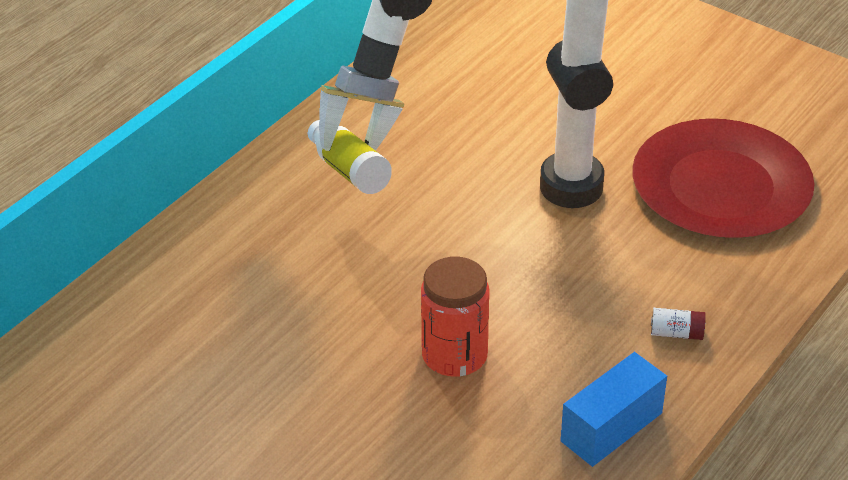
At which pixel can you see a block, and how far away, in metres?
[613, 408], 1.751 metres

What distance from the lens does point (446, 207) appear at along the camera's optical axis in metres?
2.082

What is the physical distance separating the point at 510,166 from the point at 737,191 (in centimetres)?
29.8

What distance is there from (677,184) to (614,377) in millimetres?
409

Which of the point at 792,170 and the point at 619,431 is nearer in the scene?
the point at 619,431

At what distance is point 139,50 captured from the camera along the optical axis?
3.631m

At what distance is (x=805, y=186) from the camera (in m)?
2.081

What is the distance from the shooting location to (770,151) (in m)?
2.139

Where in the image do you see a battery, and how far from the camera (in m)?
(678, 323), 1.890 m

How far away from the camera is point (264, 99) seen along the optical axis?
7.106ft

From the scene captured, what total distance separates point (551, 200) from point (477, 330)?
31.5 centimetres

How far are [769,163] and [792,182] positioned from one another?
49 millimetres

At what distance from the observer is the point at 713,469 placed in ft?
9.037

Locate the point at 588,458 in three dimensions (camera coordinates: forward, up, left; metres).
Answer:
(1.771, -0.240, -0.181)

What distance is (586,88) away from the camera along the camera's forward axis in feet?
6.392

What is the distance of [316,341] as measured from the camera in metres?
1.914

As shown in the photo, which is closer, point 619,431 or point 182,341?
point 619,431

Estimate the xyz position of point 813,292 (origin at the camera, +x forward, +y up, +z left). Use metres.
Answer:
(1.964, -0.064, -0.474)

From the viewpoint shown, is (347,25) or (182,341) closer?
(182,341)
